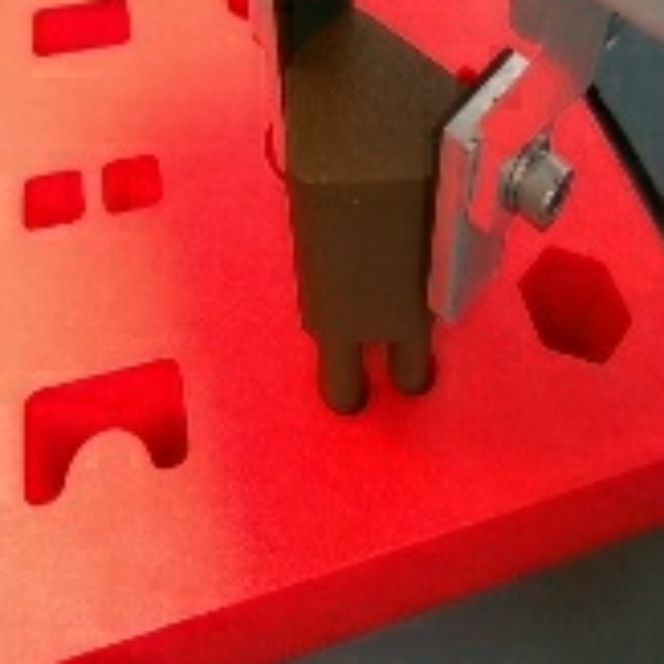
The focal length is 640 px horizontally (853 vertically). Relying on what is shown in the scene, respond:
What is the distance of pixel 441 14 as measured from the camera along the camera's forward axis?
0.858 ft

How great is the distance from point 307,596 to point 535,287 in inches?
4.38

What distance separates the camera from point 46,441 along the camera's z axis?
0.180 metres

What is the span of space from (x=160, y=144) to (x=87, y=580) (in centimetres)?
11.3

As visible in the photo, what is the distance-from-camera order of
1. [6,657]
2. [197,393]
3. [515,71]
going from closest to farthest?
[515,71] → [6,657] → [197,393]

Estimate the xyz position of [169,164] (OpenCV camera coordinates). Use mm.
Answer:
(-54, -42, 213)

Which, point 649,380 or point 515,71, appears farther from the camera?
point 649,380

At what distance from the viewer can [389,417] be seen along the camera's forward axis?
0.174 m

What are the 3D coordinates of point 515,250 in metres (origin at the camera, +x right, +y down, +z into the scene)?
(0.059, -0.020, 0.204)

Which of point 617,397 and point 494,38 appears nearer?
point 617,397

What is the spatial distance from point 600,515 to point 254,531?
0.105m

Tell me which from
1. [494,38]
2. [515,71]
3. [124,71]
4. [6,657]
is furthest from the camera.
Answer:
[494,38]

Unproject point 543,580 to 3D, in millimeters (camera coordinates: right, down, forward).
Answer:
(70, 61, 206)

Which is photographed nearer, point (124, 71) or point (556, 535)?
point (556, 535)

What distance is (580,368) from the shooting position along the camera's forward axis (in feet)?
0.607

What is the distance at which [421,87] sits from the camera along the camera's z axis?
13.1cm

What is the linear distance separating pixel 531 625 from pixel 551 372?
0.206 ft

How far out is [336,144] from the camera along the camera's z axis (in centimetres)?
12.4

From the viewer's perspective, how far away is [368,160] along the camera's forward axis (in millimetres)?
122

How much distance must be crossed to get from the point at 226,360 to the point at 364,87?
75 mm

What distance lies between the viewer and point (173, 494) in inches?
6.34

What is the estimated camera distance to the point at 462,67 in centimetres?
24.7
